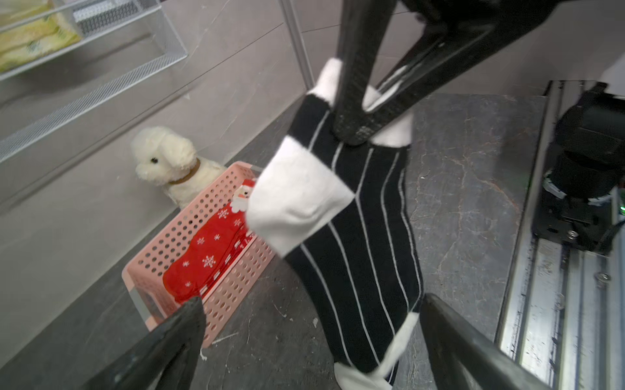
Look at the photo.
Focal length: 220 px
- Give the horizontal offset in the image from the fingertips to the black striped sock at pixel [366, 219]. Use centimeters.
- 2.9 centimeters right
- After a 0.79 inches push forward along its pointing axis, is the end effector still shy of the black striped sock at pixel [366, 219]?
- yes
